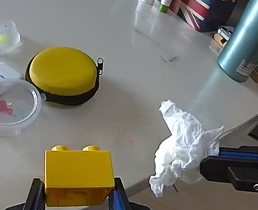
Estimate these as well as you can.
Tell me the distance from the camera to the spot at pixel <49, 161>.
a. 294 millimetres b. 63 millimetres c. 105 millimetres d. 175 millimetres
c. 105 millimetres
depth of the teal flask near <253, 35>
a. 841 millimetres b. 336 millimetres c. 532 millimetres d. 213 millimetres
b. 336 millimetres
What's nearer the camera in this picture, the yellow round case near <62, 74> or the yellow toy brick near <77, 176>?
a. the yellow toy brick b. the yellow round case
a. the yellow toy brick
